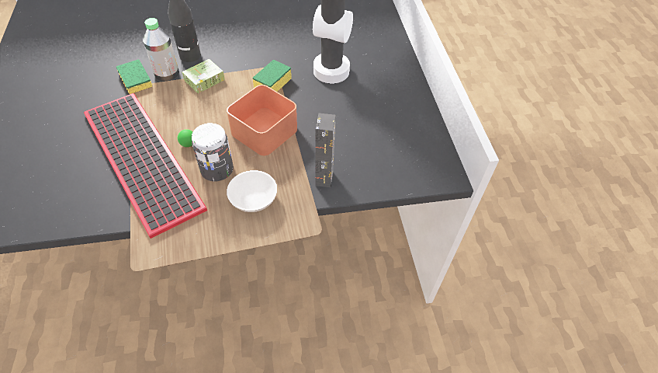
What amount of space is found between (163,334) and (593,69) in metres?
2.231

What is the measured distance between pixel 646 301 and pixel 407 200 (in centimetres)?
107.7

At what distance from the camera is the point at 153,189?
3.477 ft

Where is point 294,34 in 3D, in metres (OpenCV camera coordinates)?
(-0.104, -0.456, 1.444)

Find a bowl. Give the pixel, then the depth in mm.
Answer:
(251, 190), 1081 mm

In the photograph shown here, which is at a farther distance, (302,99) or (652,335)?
(652,335)

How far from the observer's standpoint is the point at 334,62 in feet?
4.197

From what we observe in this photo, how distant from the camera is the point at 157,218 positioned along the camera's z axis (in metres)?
1.015

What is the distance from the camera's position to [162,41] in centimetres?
121.9

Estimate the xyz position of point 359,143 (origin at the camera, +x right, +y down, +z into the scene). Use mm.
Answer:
(75, -106, 1183)

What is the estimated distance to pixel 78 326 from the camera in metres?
1.503

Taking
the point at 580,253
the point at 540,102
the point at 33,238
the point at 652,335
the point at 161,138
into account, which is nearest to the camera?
the point at 33,238

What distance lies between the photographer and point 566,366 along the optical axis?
4.806 ft

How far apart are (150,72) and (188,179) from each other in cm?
42.2

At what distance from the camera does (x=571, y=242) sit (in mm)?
1733

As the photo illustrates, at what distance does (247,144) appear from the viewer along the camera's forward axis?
45.73 inches

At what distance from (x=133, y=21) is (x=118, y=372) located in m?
1.054

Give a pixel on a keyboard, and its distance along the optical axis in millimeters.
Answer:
[144, 165], 1101 millimeters

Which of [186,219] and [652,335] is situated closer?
[186,219]
